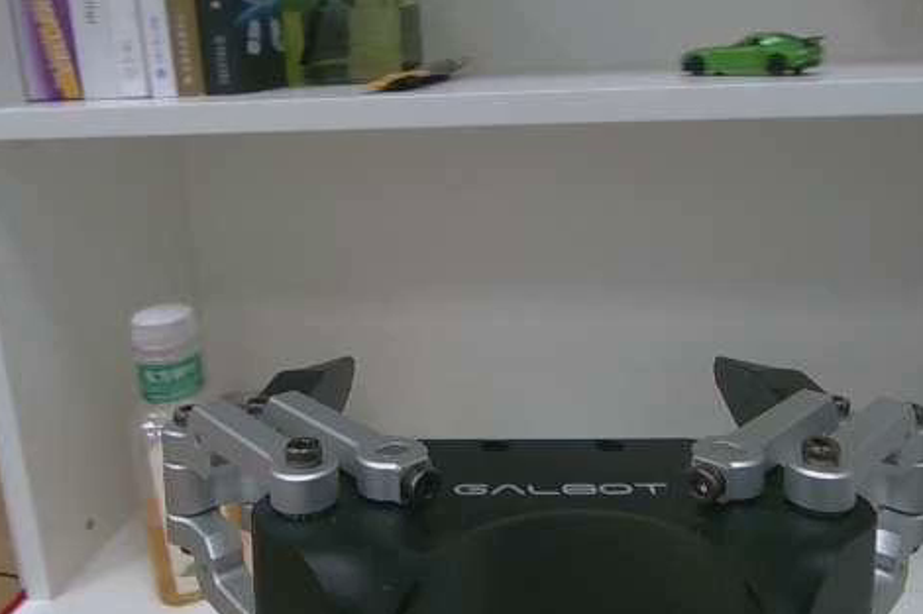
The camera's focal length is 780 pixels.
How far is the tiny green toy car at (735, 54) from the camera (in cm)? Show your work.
True size ~ 7.7 cm
Edges: (686, 54), (821, 54)
Apparent size = 821 - 686 = 135 px
Distance from the camera = focal length * true size / apparent size = 780 * 7.7 / 135 = 44.5 cm
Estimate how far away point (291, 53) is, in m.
0.55
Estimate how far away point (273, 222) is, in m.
0.71
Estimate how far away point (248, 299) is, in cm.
73.5
